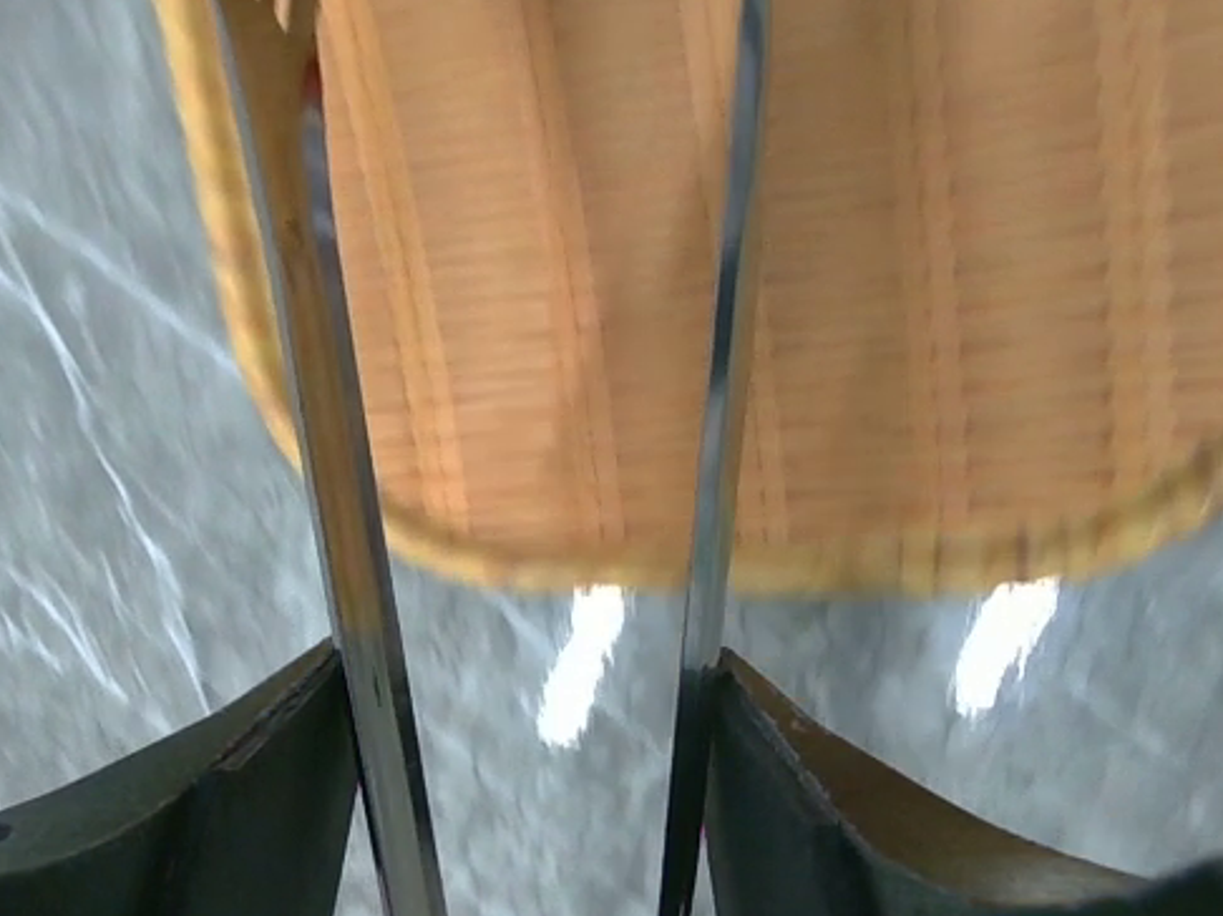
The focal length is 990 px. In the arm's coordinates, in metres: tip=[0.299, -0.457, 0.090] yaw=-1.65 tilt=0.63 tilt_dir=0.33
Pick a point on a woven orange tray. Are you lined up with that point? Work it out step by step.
Woven orange tray: at (1068, 298)
Going straight down, the gripper lands at: (609, 563)
Error right in the picture ≈ 0.076 m
Error up in the picture ≈ 0.052 m
Picture right, in the arm's axes = (cos(yaw), sin(yaw)) = (cos(-1.65), sin(-1.65)) = (-0.079, -0.997)
Picture up, in the arm's axes = (-sin(yaw), cos(yaw)) = (0.997, -0.079)
Move = error right * picture right + error up * picture up = 0.076 * (-0.079, -0.997) + 0.052 * (0.997, -0.079) = (0.046, -0.080) m
Goal = tip + move = (0.299, -0.457) + (0.046, -0.080) = (0.345, -0.537) m
Length of the move = sqrt(0.046^2 + (-0.080)^2) = 0.092 m
Lined up (within 0.02 m)? 0.092 >= 0.02, so no
